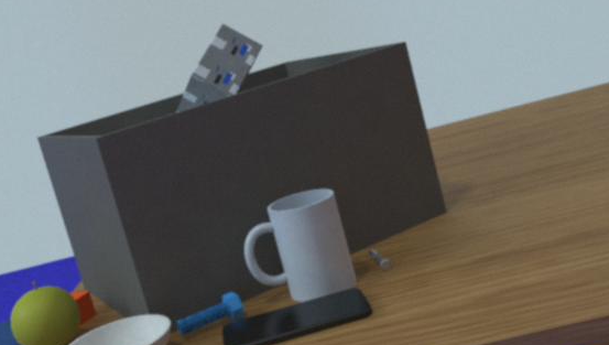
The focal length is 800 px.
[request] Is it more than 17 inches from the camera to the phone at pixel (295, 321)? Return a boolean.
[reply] true
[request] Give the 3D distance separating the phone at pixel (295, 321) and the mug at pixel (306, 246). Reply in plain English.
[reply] A string stretched from the phone at pixel (295, 321) to the mug at pixel (306, 246) would measure 3.3 inches.
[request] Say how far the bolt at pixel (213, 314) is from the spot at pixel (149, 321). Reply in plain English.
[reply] The Euclidean distance from the bolt at pixel (213, 314) to the spot at pixel (149, 321) measures 2.6 inches.
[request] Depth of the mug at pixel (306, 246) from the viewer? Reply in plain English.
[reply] The camera is separated from the mug at pixel (306, 246) by 31.9 inches.
